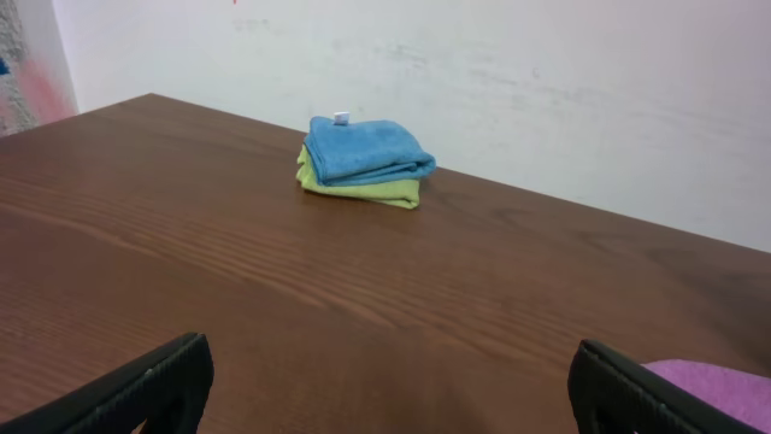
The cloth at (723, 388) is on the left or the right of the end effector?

right

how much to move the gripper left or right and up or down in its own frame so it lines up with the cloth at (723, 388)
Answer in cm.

right 28 centimetres, down 20 centimetres

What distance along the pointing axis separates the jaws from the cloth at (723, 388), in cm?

16 centimetres

